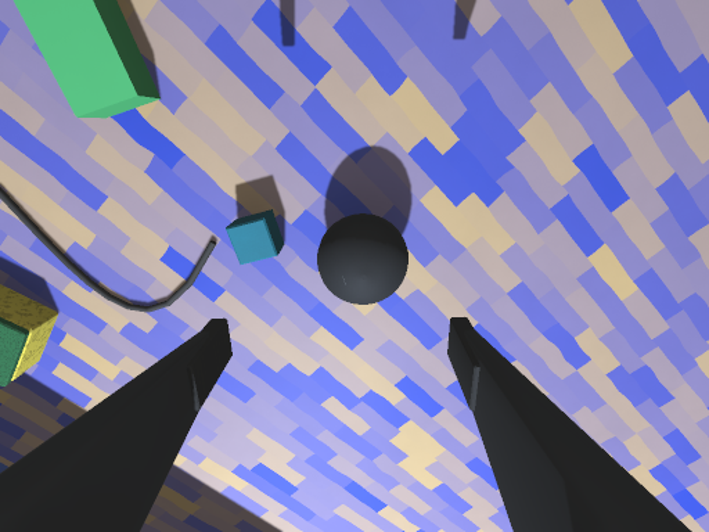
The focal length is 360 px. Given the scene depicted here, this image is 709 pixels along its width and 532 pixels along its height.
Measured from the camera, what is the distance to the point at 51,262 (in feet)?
0.95

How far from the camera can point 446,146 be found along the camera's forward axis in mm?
257

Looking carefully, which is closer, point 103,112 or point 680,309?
point 103,112

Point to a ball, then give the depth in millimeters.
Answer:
(363, 259), 222 millimeters

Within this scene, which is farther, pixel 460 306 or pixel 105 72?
pixel 460 306

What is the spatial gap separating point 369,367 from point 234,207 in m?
0.18

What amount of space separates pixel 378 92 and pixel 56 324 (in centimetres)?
33.1

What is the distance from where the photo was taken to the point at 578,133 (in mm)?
254

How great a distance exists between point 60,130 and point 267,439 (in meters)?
0.32

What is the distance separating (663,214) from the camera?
0.28m

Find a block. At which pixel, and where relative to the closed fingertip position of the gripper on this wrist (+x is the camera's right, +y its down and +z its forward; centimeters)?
(255, 237), offset (-6.3, -5.0, 10.2)

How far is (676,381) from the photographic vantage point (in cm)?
33.4

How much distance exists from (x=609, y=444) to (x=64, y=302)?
53.1 cm

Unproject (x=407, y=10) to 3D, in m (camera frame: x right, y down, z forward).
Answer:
(0.034, -0.163, 0.227)

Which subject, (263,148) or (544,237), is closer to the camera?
(263,148)

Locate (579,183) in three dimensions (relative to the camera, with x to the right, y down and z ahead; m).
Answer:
(0.169, -0.062, 0.267)

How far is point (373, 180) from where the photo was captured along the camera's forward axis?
0.872 ft

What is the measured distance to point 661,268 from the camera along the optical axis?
0.29m

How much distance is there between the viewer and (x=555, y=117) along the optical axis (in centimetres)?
25.0
